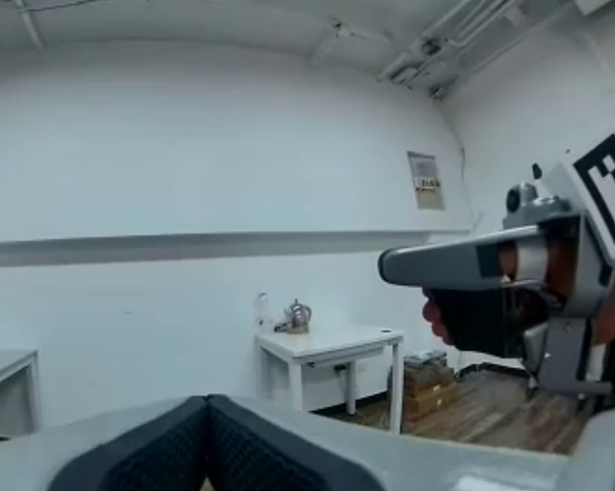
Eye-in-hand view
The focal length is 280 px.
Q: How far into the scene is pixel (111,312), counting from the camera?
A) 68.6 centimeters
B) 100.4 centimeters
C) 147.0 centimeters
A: C
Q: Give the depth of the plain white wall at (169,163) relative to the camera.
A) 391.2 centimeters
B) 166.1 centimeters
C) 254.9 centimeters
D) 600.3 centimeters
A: B
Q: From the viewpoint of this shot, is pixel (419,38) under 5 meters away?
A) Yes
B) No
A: A
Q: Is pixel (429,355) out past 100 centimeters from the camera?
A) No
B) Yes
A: B
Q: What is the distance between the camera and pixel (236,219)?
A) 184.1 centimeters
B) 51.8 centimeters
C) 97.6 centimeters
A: A
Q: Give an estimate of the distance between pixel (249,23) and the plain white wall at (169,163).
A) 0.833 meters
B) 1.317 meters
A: B
